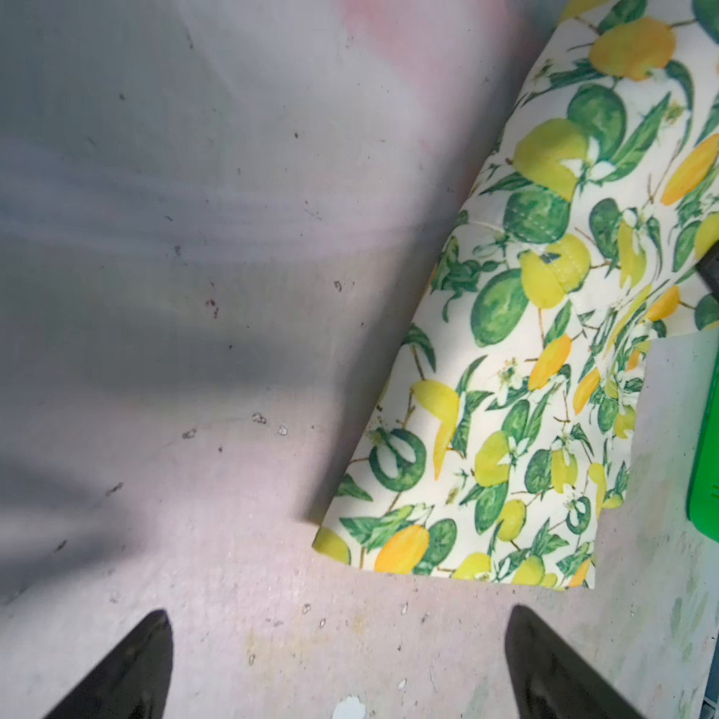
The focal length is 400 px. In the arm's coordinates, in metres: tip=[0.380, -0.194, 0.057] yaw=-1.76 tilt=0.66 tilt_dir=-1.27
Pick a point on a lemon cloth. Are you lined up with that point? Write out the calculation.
Lemon cloth: pixel (640, 160)
Where the gripper would land if lowered vertically: (253, 531)
Offset right in the image ≈ 0.132 m
Offset up in the image ≈ 0.116 m
Image right, in the arm's axes = (cos(yaw), sin(yaw)) = (cos(-1.76), sin(-1.76)) = (-0.188, -0.982)
Image up, in the arm's axes = (-sin(yaw), cos(yaw)) = (0.982, -0.188)
Move = offset right × image right + offset up × image up = 0.132 × (-0.188, -0.982) + 0.116 × (0.982, -0.188) = (0.089, -0.151) m
Goal = tip + move = (0.380, -0.194) + (0.089, -0.151) = (0.469, -0.345) m
Distance to move = √(0.089² + (-0.151)²) = 0.175 m
Lined up (within 0.02 m)? 0.175 ≥ 0.02, so no
